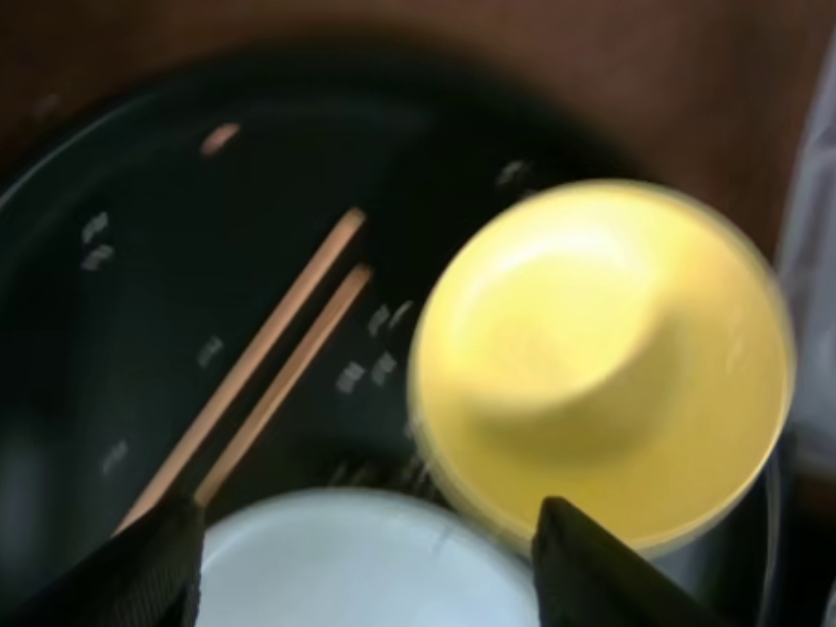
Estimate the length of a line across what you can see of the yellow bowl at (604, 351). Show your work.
True span ≈ 11.8 cm
Edge pixels: (412, 360), (792, 371)
Span in pixels = sqrt((792 - 412)^2 + (371 - 360)^2) = 380 px
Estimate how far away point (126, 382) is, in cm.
25.4
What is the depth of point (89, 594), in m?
0.063
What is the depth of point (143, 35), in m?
0.251
